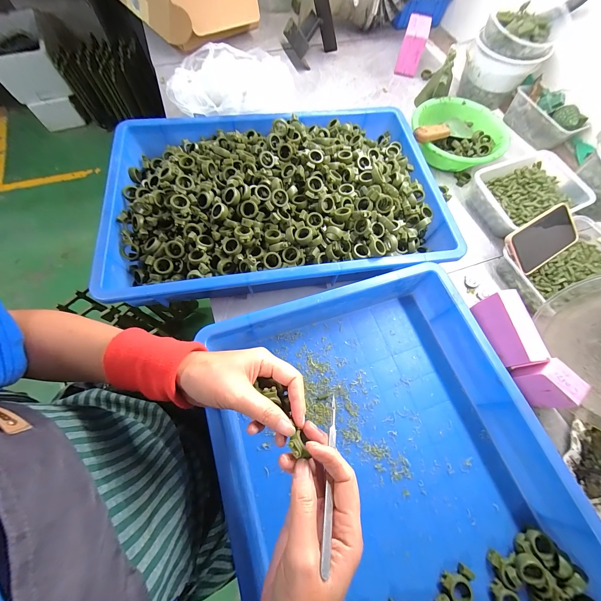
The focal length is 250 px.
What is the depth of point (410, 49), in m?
0.655
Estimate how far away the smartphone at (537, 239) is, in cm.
46.0
